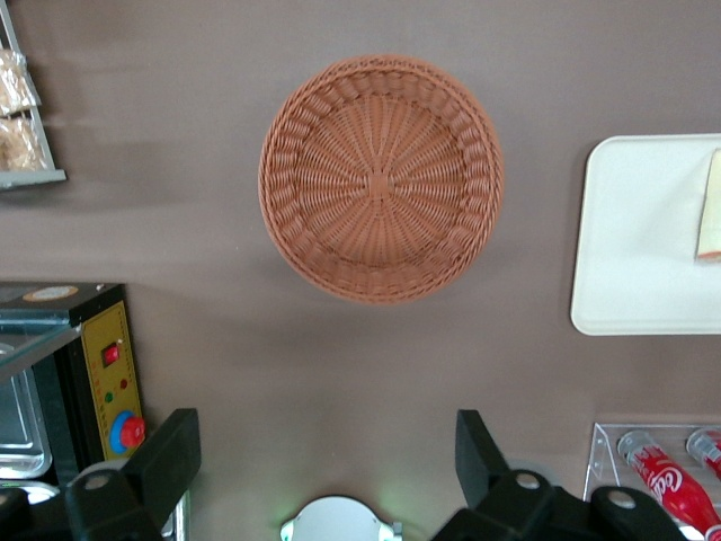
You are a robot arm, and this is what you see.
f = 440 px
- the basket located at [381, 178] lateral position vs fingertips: right by 3.7 centimeters
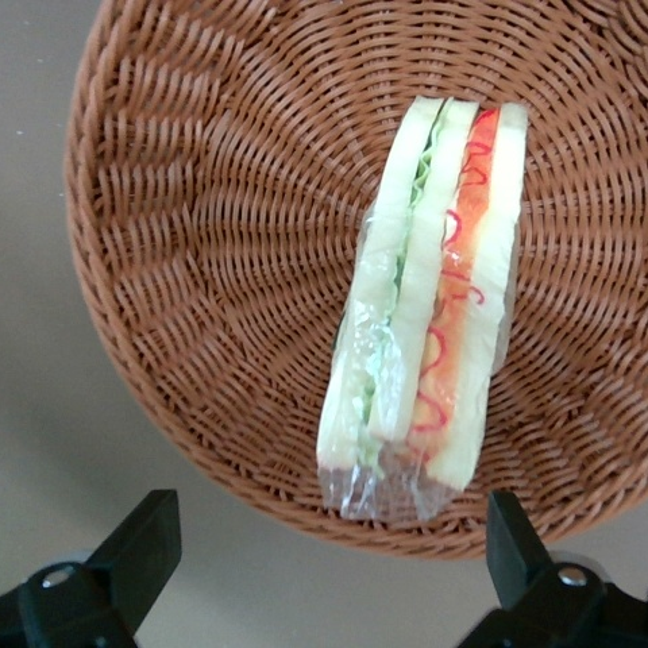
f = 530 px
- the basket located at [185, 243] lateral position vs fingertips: left by 8.2 centimeters
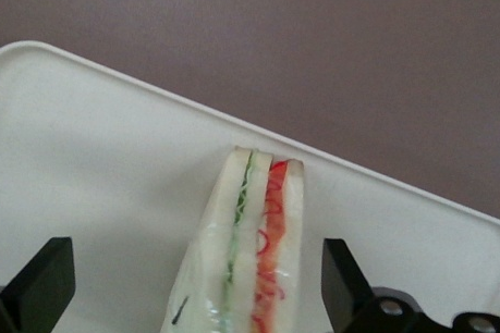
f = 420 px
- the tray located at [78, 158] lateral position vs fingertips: left by 8.5 centimeters
